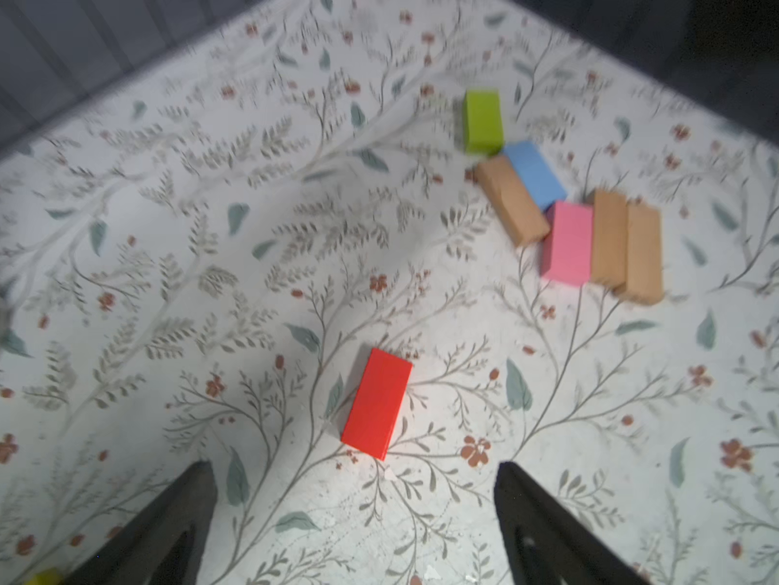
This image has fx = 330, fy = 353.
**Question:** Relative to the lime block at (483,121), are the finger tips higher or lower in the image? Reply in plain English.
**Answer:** In the image, the finger tips appear lower than the lime block at (483,121).

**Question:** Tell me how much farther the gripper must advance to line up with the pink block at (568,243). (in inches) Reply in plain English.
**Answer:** Ignoring sideways offset, the pink block at (568,243) is ahead of the fingertips along the gripper's pointing direction by 6.8 inches.

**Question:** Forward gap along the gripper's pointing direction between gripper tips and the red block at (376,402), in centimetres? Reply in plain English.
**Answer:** To be level with the red block at (376,402), the gripper must still advance 9.7 centimetres.

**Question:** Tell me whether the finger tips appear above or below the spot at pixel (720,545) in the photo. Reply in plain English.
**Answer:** The finger tips appear above the spot at pixel (720,545) in the photo.

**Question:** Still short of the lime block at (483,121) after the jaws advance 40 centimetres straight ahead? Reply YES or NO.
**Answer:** NO.

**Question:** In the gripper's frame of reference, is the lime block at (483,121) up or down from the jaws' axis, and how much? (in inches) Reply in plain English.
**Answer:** For the arm to point straight at the lime block at (483,121), its up/down shift in the tool frame is 3.2 inches up.

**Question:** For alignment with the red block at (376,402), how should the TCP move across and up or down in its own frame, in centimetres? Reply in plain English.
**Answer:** The alignment correction needed for the red block at (376,402) in gripper coordinates is 1.5 centimetres right and 6.8 centimetres down.

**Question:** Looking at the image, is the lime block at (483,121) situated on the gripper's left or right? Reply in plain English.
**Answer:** In the photo, the lime block at (483,121) is found to the right of the gripper.

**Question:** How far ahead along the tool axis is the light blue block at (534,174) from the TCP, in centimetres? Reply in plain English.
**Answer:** Moving straight along its axis, the tool tip reaches the level of the light blue block at (534,174) after 22.0 centimetres.

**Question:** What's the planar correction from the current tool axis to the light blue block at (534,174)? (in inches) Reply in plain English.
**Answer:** Aligning the claw with the light blue block at (534,174) in the gripper's own frame takes 5.9 inches right and 1.8 inches up.

